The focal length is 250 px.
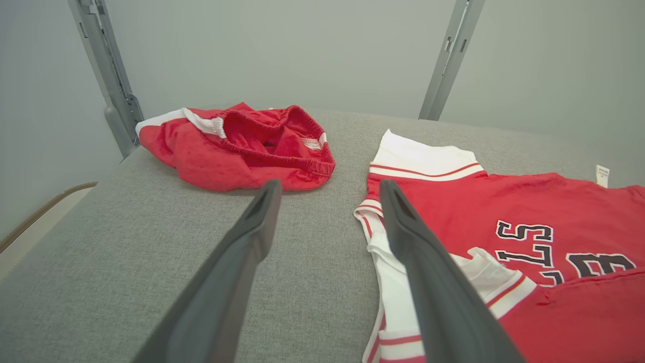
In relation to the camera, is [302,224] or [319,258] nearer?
[319,258]

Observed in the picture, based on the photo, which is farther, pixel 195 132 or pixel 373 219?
pixel 195 132

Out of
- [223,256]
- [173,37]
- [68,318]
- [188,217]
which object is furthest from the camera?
[173,37]

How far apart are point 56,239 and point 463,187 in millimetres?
457

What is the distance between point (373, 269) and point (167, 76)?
86.8 centimetres

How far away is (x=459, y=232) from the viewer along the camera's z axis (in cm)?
26.1

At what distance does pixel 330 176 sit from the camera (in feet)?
1.047

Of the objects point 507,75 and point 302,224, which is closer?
point 302,224

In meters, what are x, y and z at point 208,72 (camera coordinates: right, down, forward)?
(-0.355, -0.317, 0.765)

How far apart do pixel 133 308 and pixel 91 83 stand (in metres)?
0.716

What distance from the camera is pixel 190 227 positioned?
0.247 meters

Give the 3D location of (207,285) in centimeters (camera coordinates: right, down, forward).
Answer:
(-2.9, 2.8, 6.1)

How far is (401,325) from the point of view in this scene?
0.175m

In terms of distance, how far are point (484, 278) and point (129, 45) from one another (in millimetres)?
1003

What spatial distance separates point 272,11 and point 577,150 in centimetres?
78.6

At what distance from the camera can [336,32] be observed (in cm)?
69.2

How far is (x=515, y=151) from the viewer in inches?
16.79

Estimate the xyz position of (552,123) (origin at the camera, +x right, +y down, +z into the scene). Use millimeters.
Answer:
(795, -173, 815)

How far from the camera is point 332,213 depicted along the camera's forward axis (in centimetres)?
27.2

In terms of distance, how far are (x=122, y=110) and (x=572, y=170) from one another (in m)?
1.113

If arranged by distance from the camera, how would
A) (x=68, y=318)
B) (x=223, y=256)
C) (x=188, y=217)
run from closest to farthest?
(x=223, y=256)
(x=68, y=318)
(x=188, y=217)

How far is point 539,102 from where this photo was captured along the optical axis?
77.8cm

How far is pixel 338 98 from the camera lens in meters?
0.803
